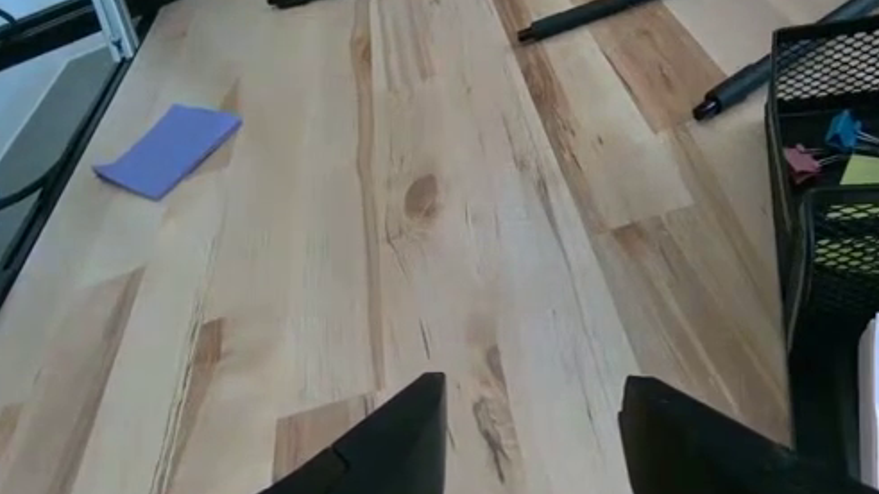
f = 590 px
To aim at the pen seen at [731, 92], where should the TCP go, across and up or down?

96 mm right; 50 mm up

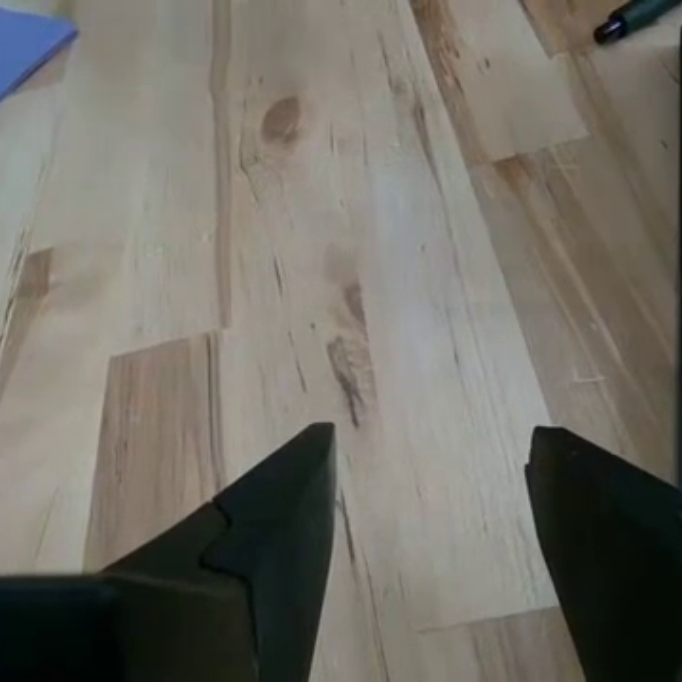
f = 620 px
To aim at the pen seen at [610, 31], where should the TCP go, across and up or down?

77 mm right; 85 mm up

